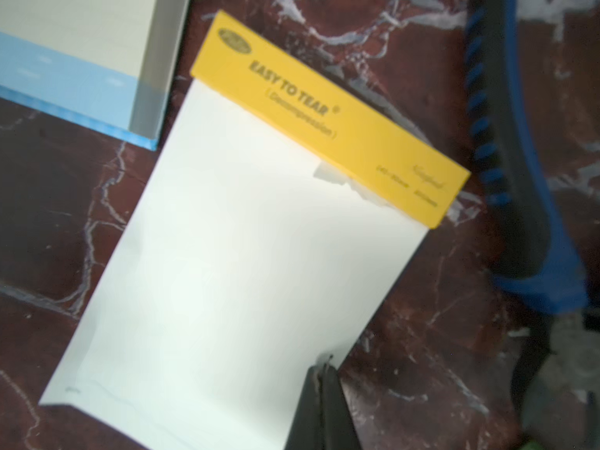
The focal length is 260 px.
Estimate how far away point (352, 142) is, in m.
0.083
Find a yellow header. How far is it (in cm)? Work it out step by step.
Pixel: (241, 65)
Edge pixels: (204, 41), (452, 200)
Apparent size = sqrt((452 - 204)^2 + (200 - 41)^2) = 295 px
Real size: about 9.1 cm
Depth = focal length * real size / apparent size = 260 * 9.1 / 295 = 8.0 cm
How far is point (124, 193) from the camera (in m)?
0.112
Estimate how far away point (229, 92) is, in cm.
8.4
